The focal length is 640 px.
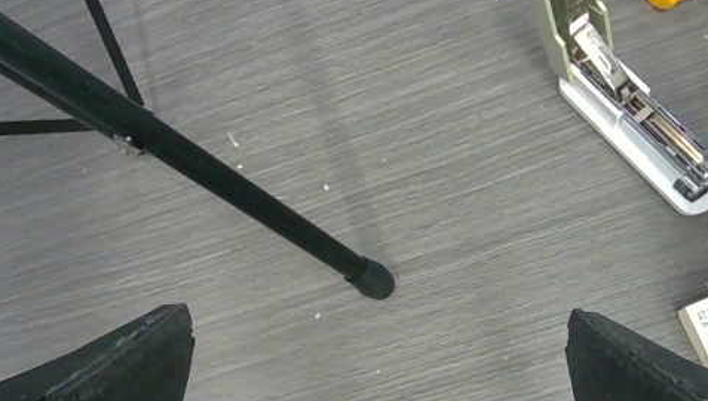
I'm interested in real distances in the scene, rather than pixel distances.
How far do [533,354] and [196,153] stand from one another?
0.636 feet

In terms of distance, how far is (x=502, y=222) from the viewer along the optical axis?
1.127ft

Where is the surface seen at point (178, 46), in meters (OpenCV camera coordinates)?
(-0.111, -0.097, 0.420)

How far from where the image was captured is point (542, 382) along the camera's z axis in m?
0.32

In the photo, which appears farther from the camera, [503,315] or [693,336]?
[503,315]

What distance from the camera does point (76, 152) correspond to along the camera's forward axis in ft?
1.37

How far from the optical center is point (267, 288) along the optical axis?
0.36 metres

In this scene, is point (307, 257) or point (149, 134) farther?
point (307, 257)

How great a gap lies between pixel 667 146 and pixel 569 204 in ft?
0.18

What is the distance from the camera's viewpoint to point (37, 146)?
426 millimetres

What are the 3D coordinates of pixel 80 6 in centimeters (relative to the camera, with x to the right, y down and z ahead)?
(-18.2, -12.9, 44.6)

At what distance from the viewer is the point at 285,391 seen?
347 mm

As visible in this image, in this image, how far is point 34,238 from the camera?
0.41 meters

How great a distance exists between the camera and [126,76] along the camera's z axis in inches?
14.50

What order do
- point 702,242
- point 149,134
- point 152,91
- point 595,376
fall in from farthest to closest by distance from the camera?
point 152,91, point 702,242, point 149,134, point 595,376

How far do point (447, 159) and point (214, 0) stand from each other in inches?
7.36

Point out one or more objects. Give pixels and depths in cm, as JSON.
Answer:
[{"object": "table", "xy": [355, 77], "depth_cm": 38.6}, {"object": "stapler", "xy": [618, 83], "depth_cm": 31.4}]

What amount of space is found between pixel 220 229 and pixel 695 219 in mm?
261
